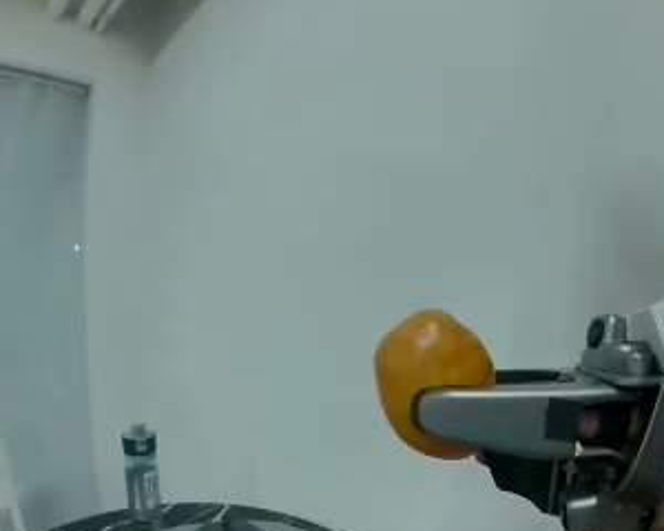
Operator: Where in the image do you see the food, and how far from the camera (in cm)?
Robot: column 430, row 379, 17 cm
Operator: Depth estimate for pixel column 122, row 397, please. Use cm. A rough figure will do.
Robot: 110
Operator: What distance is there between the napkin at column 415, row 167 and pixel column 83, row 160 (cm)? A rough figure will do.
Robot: not found
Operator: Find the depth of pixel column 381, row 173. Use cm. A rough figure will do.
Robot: 77
